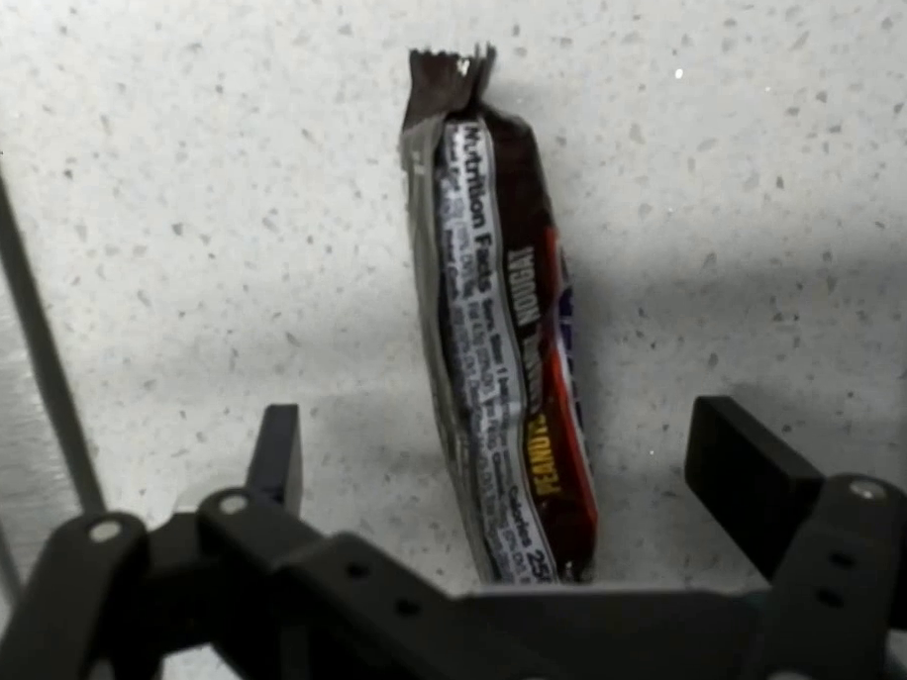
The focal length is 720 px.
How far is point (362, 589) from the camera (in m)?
0.086
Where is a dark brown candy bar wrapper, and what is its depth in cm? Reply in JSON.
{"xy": [491, 275], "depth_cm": 14.3}
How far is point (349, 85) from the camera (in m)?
0.157
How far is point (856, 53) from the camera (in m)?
0.151
